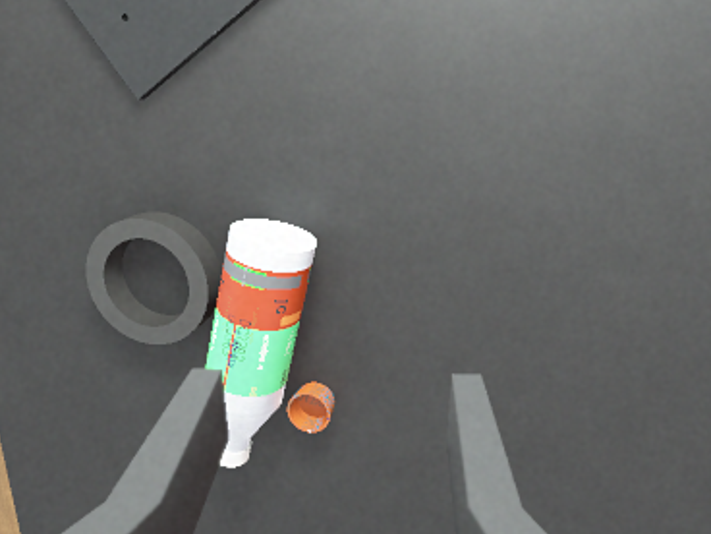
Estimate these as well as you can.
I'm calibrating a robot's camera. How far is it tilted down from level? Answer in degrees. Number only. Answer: 66
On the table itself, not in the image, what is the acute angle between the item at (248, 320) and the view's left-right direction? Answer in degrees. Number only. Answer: 77
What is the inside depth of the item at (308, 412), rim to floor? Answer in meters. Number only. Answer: 0.017
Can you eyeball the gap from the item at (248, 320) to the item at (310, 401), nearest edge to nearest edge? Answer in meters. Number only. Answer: 0.006
